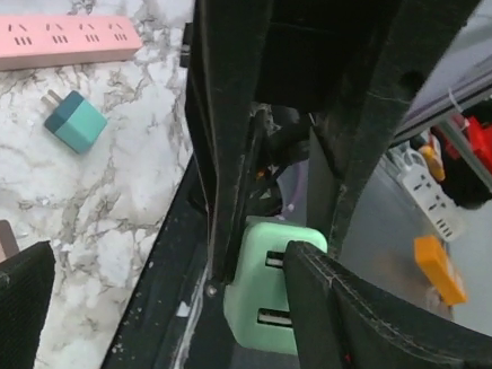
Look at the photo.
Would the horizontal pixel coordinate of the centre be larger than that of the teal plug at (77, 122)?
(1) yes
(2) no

(1)

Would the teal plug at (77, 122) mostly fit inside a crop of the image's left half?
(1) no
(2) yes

(2)

